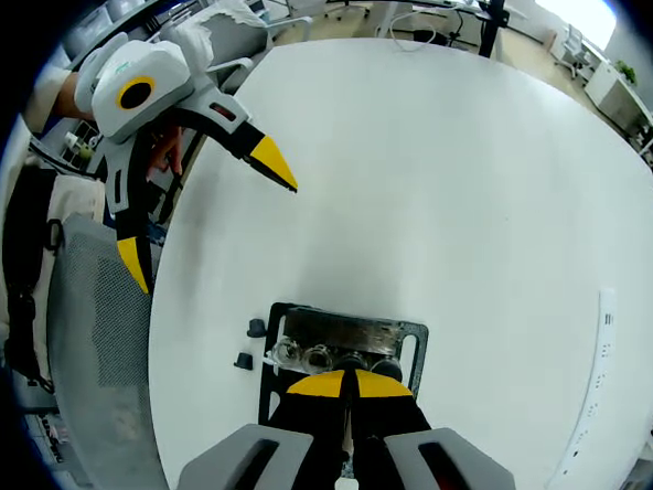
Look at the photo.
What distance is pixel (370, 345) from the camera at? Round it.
14 cm
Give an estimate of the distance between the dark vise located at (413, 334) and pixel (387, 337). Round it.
5 cm
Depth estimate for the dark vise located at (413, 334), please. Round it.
17 cm
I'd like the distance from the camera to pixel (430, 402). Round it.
16 cm
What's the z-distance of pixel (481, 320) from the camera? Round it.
17 cm
